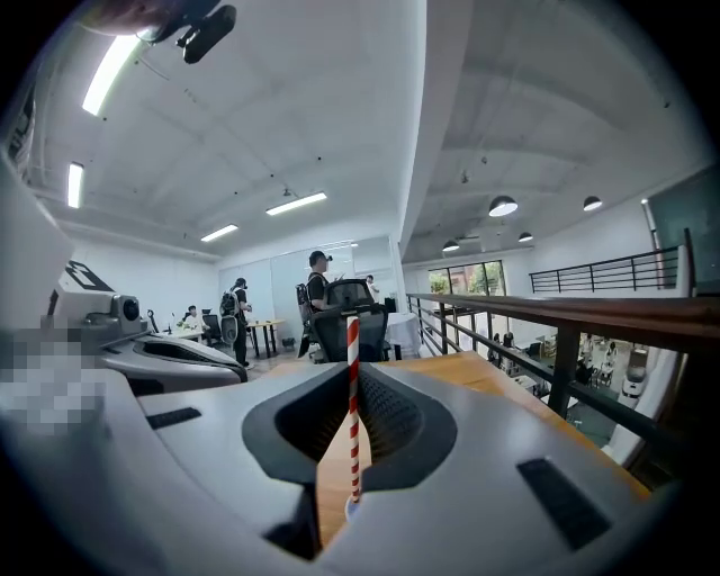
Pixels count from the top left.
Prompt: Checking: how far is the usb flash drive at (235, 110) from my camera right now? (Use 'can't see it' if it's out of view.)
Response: can't see it

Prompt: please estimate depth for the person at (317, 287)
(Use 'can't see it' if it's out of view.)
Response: Its depth is about 1.73 meters.

